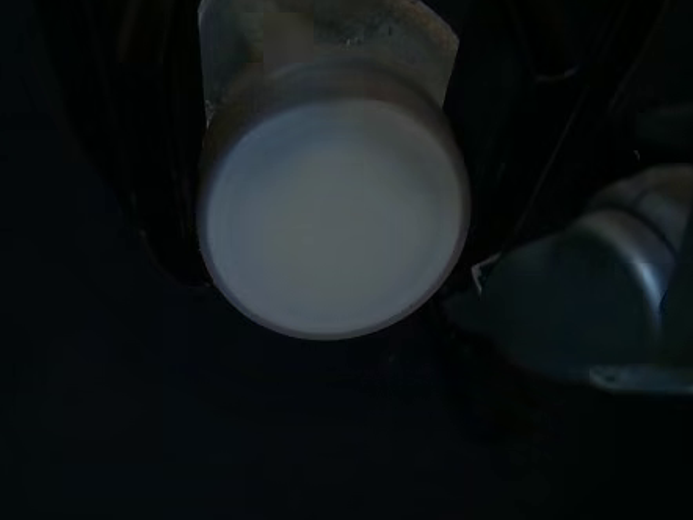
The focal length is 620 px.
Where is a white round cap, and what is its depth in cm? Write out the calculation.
Location: (334, 209)
Edges: (201, 234), (468, 204)
Size in the image = sqrt((468 - 201)^2 + (234 - 204)^2) = 269 px
True size ≈ 3.4 cm
Distance from the camera = focal length * true size / size in the image = 620 * 3.4 / 269 = 7.8 cm
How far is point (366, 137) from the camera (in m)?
0.074
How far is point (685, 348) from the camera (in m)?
0.240
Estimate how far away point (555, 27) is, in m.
0.064
